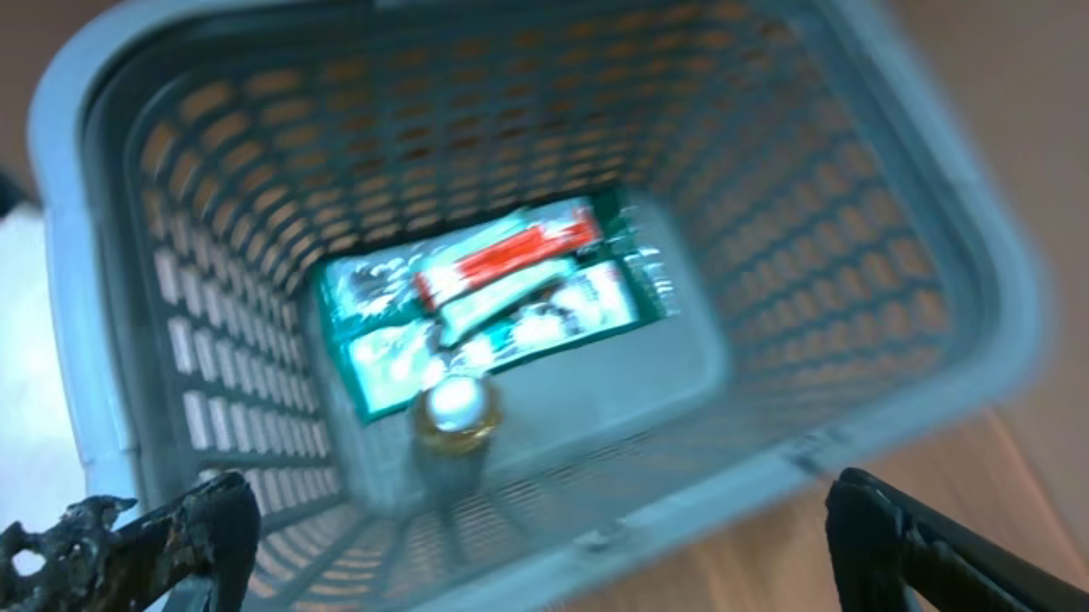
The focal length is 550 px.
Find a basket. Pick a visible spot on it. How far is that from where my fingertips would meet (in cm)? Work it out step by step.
Where the fingertips would meet: pixel (540, 502), depth: about 9.5 cm
Basket: pixel (269, 135), depth: about 31.1 cm
Ahead = object depth - fingertip depth = 31.1 - 9.5 = 21.6 cm
Right of the fingertips: about -15.6 cm
Down from the fingertips: about -13.1 cm
Straight-line distance = sqrt(ahead^2 + right^2 + down^2) = sqrt(21.6^2 + (-15.6)^2 + (-13.1)^2) = 29.7 cm
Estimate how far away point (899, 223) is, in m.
0.331
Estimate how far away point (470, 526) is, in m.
0.319
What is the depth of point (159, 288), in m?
0.246
